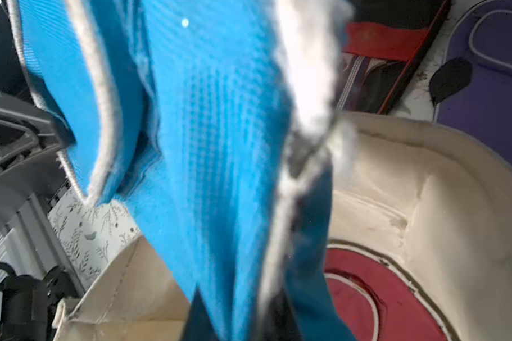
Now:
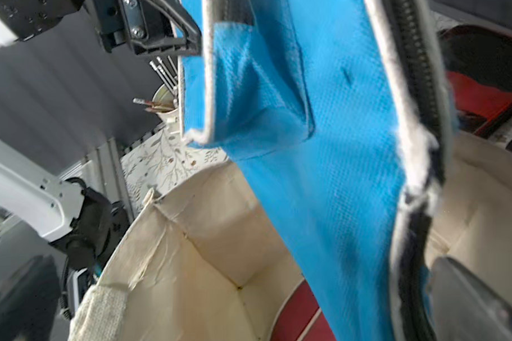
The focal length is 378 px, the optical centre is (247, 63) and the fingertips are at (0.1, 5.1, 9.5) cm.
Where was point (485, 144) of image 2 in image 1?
[425, 119]
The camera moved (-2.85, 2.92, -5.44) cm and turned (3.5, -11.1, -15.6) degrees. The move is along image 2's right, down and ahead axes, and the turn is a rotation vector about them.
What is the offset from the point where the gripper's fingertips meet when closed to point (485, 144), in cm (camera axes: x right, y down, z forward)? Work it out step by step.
Match in image 1: (425, 119)
Lens distortion: small
Corrected for the turn = (425, 119) rotated by (-3.5, 11.1, 15.6) degrees = (498, 214)
Disparity in y = 214 − 144 = 70 px
Pixels from centre = 214 − 63 = 151 px
Depth = (focal length × move down − pixels from centre × move ahead) ÷ disparity = (378 × 2.92 − 151 × (-5.44)) ÷ 70 = (1103.76 − (-821.44)) ÷ 70 = 1925.2 ÷ 70 = 27.5 cm
Right of the camera ≈ 17.5 cm
Down from the camera ≈ 5.4 cm
Offset = (right, down, depth) − fingertips = (17.5, 5.4, 27.5) − (0.1, 5.1, 9.5) = (17.4, 0.3, 18.0) cm
Between the fingers? no
